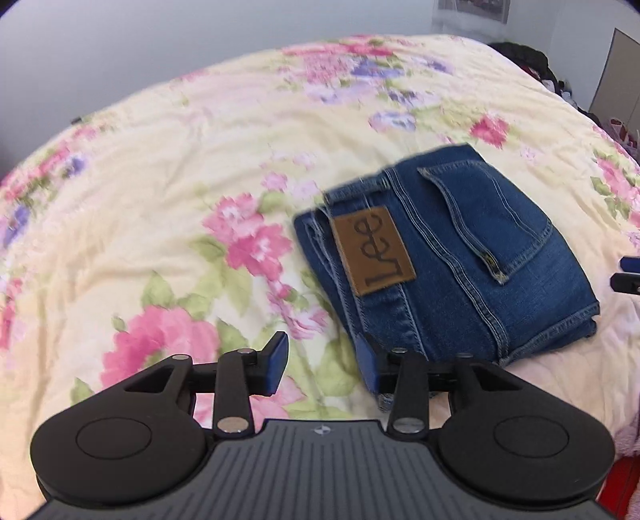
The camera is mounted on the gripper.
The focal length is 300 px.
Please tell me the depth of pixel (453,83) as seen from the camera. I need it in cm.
47.8cm
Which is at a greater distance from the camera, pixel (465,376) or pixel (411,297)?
pixel (411,297)
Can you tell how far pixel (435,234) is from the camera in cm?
24.6cm
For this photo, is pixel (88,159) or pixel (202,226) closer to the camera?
pixel (202,226)
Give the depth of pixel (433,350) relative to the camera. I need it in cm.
20.5cm
